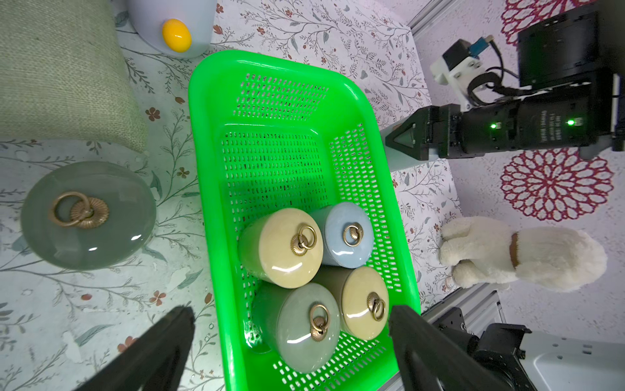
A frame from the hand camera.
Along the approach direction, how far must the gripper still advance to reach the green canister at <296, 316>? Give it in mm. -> 79 millimetres.
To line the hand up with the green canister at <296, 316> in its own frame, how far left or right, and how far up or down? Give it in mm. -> You'd move 3 millimetres to the left and 111 millimetres down.
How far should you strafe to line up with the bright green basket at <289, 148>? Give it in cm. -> Looks like 1.5 centimetres to the left.
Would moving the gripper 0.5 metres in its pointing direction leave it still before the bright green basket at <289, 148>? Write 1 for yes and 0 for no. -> 0
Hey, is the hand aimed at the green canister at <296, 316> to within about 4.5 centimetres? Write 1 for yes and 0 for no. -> 0
